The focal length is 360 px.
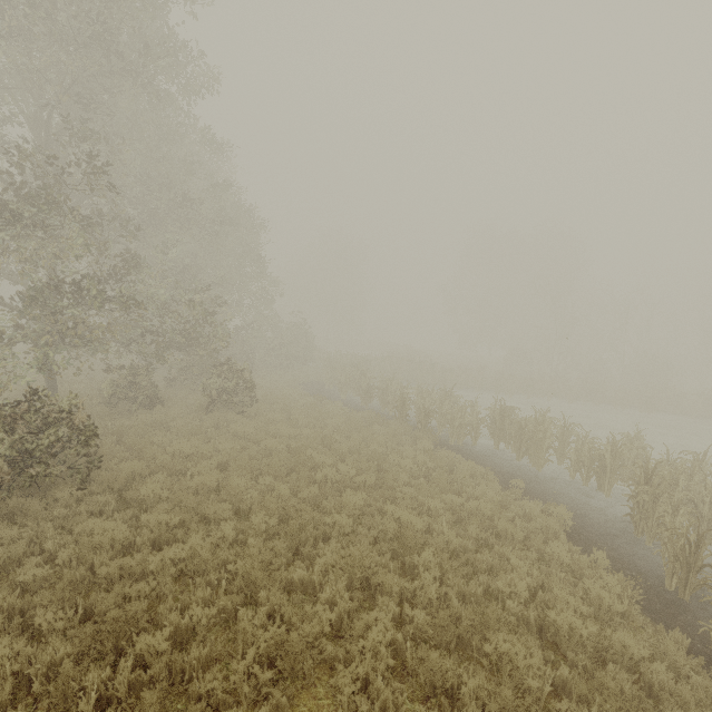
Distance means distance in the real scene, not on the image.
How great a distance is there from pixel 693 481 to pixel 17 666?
13708 mm

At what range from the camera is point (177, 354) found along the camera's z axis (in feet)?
71.6

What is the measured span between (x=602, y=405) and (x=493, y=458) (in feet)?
58.6

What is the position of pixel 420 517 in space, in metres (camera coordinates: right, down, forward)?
(1.50, 3.74, 8.27)

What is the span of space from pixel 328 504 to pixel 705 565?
7.33 m

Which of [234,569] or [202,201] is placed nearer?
[234,569]

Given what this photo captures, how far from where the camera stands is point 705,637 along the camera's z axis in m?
5.87

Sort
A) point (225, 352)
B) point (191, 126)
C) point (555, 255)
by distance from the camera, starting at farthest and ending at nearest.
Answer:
point (555, 255), point (225, 352), point (191, 126)

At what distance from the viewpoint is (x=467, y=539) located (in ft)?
26.2

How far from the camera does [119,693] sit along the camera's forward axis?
13.0 ft

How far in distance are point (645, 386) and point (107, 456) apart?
32841 mm

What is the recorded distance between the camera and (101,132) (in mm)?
15123

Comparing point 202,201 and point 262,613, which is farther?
point 202,201

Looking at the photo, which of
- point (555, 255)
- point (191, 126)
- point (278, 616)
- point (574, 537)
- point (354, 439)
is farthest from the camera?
point (555, 255)

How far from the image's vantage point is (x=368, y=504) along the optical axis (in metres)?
8.87

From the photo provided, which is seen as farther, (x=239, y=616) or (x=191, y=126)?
(x=191, y=126)

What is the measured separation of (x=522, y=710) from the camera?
4.24 meters

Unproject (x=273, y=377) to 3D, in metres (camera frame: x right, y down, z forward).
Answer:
(-5.31, 1.35, 23.00)

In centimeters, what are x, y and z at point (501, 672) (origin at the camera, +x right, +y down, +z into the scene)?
(189, 409, 462)

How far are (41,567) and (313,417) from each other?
9.39m

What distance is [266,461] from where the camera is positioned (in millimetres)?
10284
